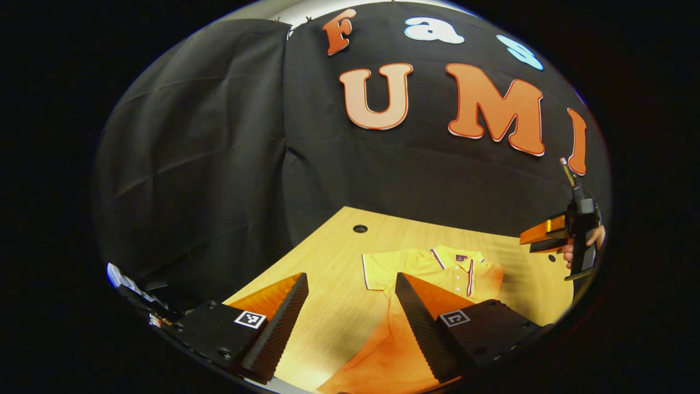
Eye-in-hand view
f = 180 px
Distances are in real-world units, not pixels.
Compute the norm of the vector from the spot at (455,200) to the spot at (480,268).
~11.8 in.

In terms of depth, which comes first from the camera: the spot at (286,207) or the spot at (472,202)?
The spot at (472,202).

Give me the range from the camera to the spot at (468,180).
~19.6 in.

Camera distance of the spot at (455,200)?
~21.7 in.

